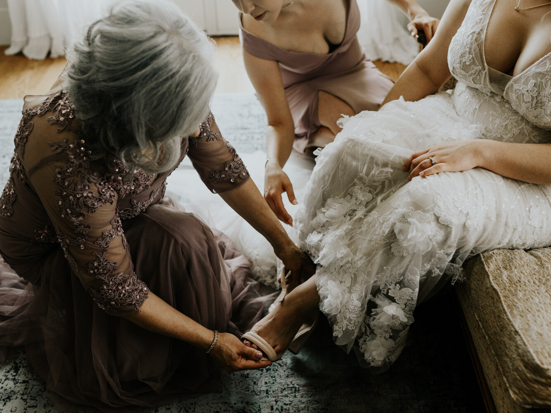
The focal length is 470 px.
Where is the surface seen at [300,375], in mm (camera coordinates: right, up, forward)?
(74, -493, 1386)

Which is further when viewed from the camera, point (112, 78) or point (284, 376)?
point (284, 376)

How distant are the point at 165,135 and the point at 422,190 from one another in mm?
599

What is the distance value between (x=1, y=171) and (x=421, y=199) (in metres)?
1.95

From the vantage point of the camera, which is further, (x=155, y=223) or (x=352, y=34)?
(x=352, y=34)

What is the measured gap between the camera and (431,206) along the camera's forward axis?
1.10 meters

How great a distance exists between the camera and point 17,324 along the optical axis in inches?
56.2

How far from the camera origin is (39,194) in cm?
103

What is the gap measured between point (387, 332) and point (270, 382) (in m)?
0.39

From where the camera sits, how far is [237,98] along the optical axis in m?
2.78

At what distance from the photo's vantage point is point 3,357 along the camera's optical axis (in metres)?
1.43

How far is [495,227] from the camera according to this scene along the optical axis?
1136 millimetres

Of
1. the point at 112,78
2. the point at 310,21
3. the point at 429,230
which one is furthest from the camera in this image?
the point at 310,21

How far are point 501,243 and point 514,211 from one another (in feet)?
0.28

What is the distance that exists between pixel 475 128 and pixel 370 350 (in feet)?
2.23

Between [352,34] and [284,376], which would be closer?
[284,376]

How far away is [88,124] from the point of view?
3.00 feet

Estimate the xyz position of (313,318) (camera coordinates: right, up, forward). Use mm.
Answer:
(114, -337, 1430)

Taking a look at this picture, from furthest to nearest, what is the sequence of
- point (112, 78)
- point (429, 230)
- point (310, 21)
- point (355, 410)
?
point (310, 21), point (355, 410), point (429, 230), point (112, 78)

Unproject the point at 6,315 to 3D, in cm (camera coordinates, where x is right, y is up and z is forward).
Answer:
(-82, -33, 146)

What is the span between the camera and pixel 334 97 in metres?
1.92

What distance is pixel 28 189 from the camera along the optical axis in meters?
1.14

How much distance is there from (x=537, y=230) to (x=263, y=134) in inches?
59.6
